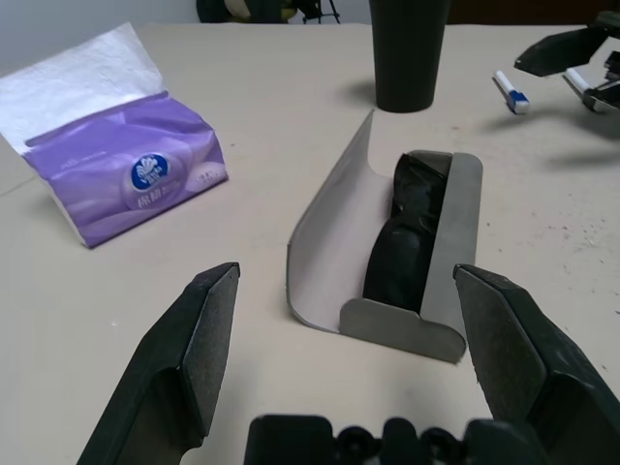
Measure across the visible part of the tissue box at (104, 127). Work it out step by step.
Actual size ≈ 12.2 cm
Edges: (66, 51), (150, 217)
Size in the image = sqrt((150 - 66)^2 + (217 - 51)^2) = 186 px
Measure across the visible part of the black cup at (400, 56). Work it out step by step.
Actual size ≈ 6.3 cm
Edges: (374, 56), (439, 56)
Size in the image = 439 - 374 = 65 px
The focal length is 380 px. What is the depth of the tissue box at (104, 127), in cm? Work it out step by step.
Distance = focal length * actual size / size in the image = 380 * 12.2 / 186 = 24.9 cm
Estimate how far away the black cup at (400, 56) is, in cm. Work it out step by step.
Distance = focal length * actual size / size in the image = 380 * 6.3 / 65 = 36.8 cm
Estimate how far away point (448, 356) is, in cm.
17.0
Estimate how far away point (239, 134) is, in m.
0.386
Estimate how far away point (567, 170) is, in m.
0.286
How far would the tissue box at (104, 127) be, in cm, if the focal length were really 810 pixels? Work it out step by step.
Distance = focal length * actual size / size in the image = 810 * 12.2 / 186 = 53.1 cm
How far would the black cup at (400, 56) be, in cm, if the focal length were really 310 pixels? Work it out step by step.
Distance = focal length * actual size / size in the image = 310 * 6.3 / 65 = 30.0 cm
